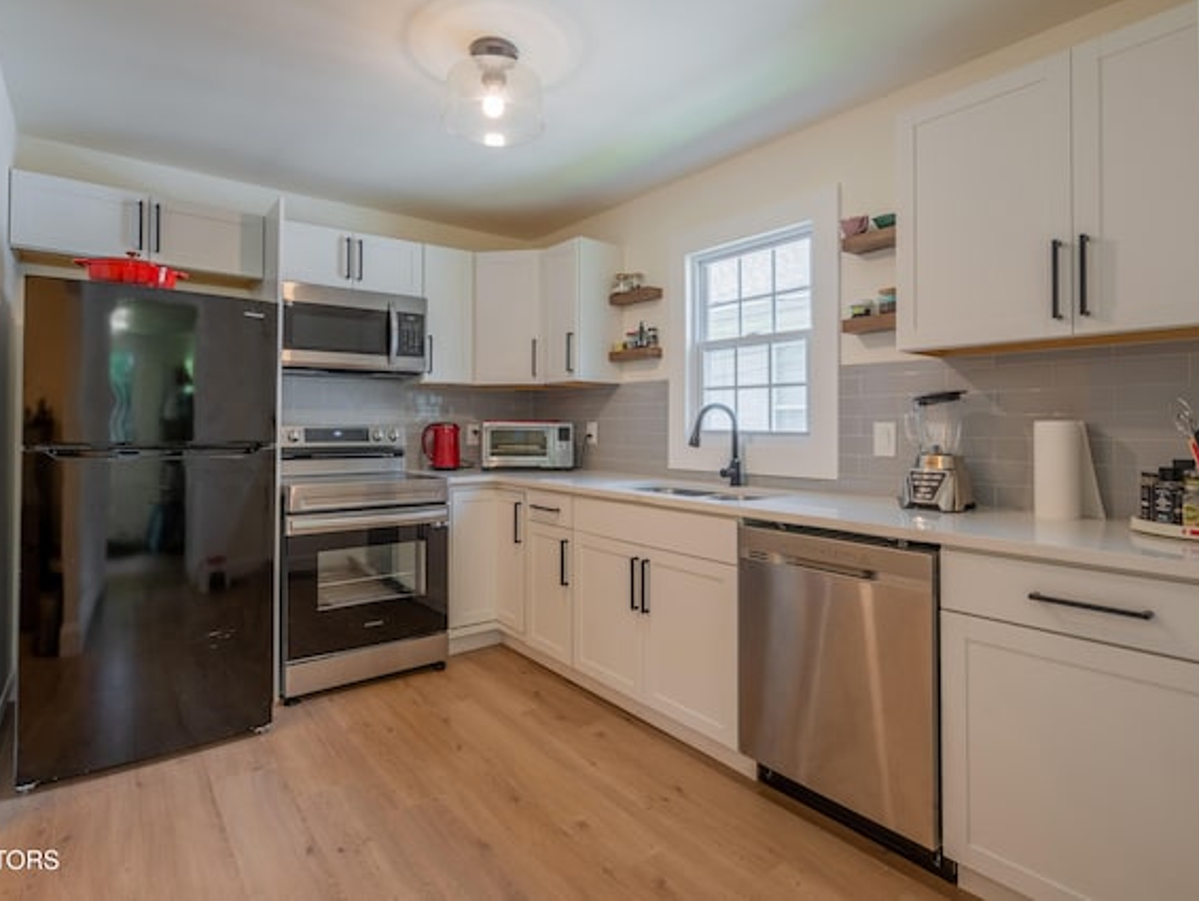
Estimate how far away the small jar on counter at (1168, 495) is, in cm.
157.8
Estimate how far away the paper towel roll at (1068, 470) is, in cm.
184.8
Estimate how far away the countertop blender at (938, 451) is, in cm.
209.6
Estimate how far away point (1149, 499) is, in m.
1.630
